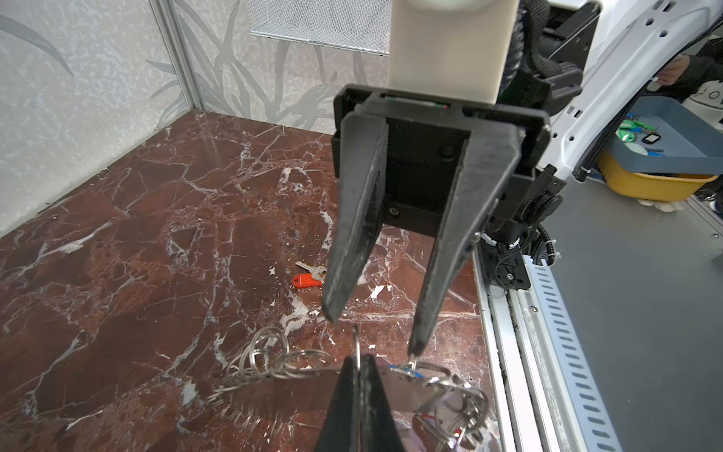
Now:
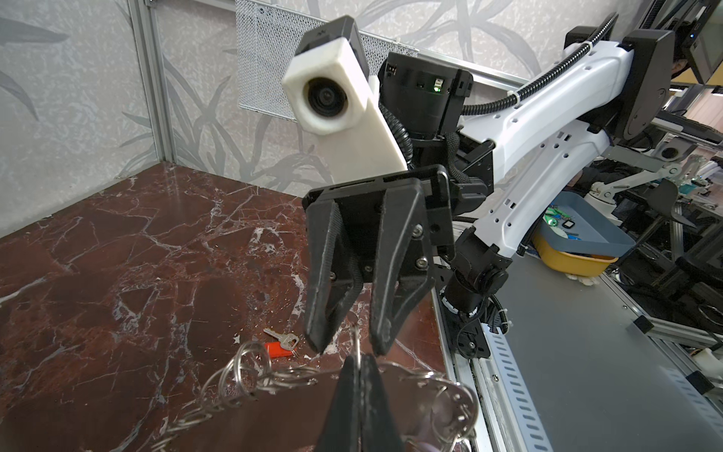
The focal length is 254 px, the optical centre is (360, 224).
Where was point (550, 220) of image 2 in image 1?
[626, 136]
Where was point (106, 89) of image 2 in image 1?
[125, 35]
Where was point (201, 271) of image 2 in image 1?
[236, 211]
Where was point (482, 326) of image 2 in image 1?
[524, 257]
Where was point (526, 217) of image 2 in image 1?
[595, 126]
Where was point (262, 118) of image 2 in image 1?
[279, 46]
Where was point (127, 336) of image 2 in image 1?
[180, 268]
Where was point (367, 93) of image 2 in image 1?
moved
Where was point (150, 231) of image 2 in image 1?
[188, 177]
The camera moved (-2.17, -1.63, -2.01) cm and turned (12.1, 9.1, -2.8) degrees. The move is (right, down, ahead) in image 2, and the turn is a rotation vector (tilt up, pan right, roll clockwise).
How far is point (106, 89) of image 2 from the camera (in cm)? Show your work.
Match in image 1: (125, 35)
Lens distortion: small, but non-square pixels can throw off triangulation
Depth by eye ≈ 53.7 cm
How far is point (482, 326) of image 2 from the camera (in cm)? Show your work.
Match in image 1: (524, 257)
Lens distortion: small, but non-square pixels can throw off triangulation
Depth by eye ≈ 47.0 cm
